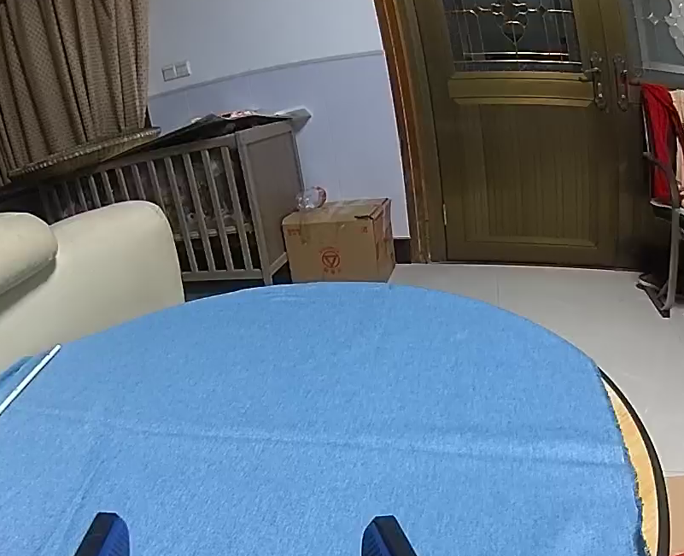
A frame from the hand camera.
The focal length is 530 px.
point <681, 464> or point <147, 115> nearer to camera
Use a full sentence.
Depth-wise, of point <681, 464> and point <147, 115>, the nearer is point <681, 464>.
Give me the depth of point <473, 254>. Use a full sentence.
In this image, the depth of point <473, 254> is roughly 2.93 m.
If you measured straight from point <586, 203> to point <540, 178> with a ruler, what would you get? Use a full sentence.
The Euclidean distance from point <586, 203> to point <540, 178> measures 0.29 m.
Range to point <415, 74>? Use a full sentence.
The range from the camera to point <415, 74> is 2.61 m.
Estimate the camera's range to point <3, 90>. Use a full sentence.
The z-distance from the camera to point <3, 90> is 2.96 m.
